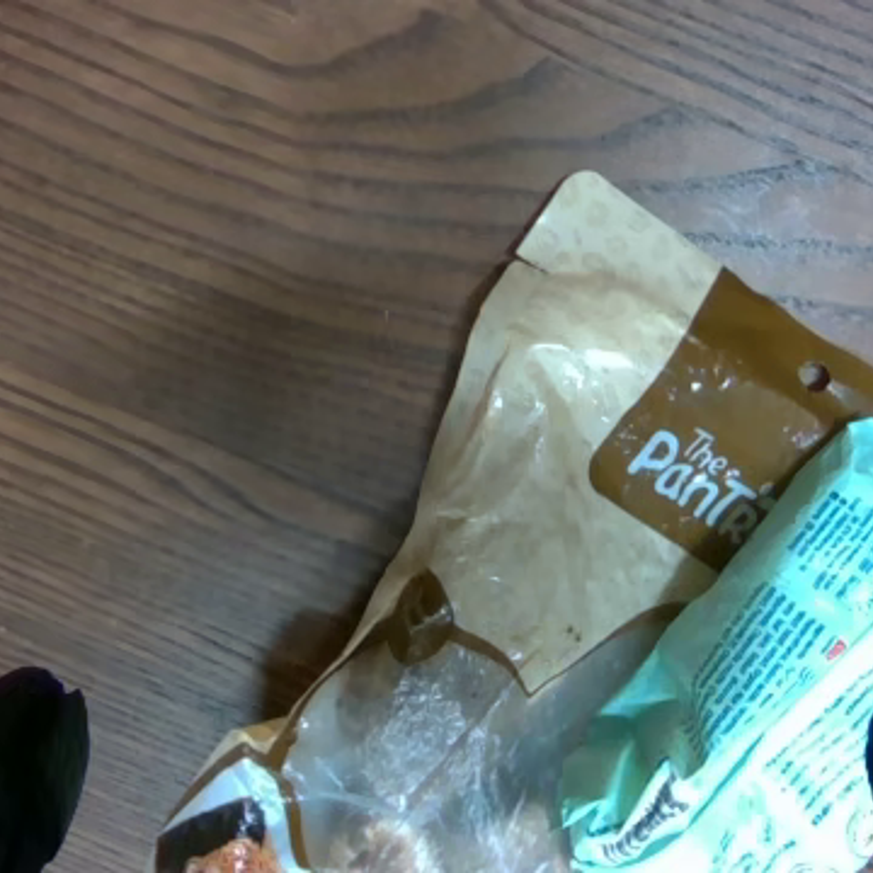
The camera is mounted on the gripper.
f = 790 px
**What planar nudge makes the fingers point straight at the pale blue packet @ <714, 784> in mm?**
right by 60 millimeters, down by 74 millimeters

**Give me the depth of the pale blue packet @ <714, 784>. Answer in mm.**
175 millimeters

